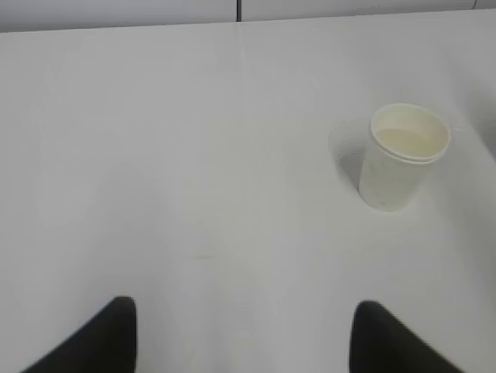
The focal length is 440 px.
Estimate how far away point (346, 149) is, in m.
0.503
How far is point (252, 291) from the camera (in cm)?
38.1
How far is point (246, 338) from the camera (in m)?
0.353
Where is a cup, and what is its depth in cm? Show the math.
Position in the image: (411, 136)
Edge pixels: (394, 210), (415, 105)
Span in pixels = √((415 - 394)² + (210 - 105)²) = 107 px
Physical span ≈ 10.3 cm
Distance = focal length × physical span / span in pixels = 440 × 10.3 / 107 = 42.4 cm
